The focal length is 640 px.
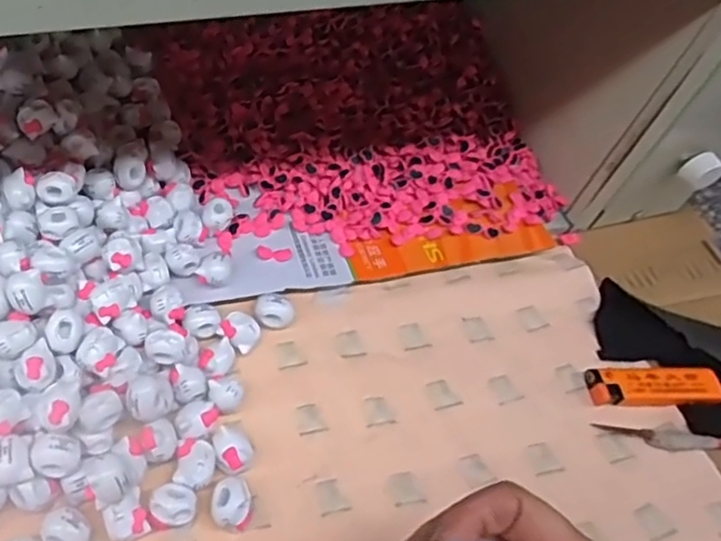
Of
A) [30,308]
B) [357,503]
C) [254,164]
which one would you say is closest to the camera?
[30,308]

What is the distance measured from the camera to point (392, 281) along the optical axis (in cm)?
46.6

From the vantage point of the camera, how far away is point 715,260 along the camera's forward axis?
0.555 metres

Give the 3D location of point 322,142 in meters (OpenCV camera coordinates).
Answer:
(-0.031, -0.101, 0.501)

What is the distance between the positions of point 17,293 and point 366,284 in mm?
233

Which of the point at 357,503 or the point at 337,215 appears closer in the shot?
the point at 357,503

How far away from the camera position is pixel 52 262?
1.115ft

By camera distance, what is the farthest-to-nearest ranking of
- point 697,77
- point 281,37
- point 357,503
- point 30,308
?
point 281,37, point 697,77, point 357,503, point 30,308

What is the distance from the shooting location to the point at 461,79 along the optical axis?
0.547 metres

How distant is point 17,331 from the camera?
317mm

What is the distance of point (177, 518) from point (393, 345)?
17.8 cm

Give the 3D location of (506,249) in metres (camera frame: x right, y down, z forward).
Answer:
(0.099, -0.017, 0.493)

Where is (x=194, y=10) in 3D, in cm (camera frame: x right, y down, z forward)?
(-6.7, -10.6, 24.3)

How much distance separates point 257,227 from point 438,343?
14.4 centimetres

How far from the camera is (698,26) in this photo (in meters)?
0.389

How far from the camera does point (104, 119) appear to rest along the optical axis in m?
0.454

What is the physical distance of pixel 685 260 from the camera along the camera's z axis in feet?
1.795

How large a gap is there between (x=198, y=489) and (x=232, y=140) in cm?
26.1

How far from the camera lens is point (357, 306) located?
449mm

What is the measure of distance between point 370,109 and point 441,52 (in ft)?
0.266

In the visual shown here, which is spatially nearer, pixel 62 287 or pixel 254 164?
pixel 62 287

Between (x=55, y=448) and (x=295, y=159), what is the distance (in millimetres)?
274

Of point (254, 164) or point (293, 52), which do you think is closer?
point (254, 164)
